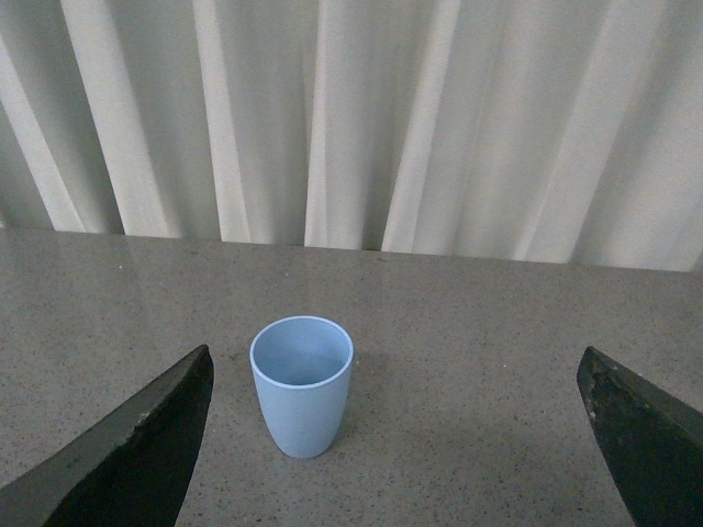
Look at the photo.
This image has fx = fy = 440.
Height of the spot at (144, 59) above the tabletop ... 26.0 cm
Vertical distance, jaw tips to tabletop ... 26.4 cm
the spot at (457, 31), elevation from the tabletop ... 30.5 cm
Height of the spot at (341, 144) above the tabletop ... 17.0 cm
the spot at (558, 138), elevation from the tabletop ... 18.5 cm
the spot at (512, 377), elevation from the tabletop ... 0.0 cm
